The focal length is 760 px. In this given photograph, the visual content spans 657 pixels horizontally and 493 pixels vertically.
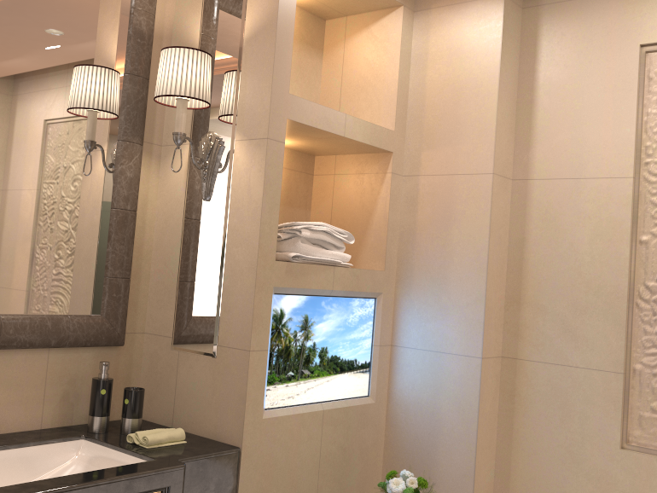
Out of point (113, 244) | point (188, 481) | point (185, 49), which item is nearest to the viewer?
point (188, 481)

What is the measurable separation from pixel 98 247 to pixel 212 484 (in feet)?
2.65

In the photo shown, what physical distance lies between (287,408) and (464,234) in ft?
2.86

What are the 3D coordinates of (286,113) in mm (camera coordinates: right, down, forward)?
(-131, -415, 2339)

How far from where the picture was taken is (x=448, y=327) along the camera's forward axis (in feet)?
8.88

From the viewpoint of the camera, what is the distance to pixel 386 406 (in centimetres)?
284

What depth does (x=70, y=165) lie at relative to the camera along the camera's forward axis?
2.28 m

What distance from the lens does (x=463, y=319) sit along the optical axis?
8.77 ft

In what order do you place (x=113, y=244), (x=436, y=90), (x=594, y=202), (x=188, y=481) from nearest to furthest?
(x=188, y=481), (x=113, y=244), (x=594, y=202), (x=436, y=90)

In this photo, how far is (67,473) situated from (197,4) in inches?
60.4

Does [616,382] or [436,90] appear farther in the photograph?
[436,90]

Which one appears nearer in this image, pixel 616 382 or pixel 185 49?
pixel 185 49

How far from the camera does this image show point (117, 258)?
2409 millimetres

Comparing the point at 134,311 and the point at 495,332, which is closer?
the point at 134,311

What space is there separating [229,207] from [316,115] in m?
0.42

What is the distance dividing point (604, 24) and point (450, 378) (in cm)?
134

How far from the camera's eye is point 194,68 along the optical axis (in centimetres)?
225

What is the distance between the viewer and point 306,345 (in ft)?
8.17

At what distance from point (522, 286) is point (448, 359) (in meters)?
0.37

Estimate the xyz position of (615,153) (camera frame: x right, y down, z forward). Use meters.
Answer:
(0.96, -0.31, 2.54)

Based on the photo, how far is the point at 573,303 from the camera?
2590 millimetres

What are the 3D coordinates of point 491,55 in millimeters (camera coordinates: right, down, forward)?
(581, -678, 2681)

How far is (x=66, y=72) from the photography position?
2.26 meters
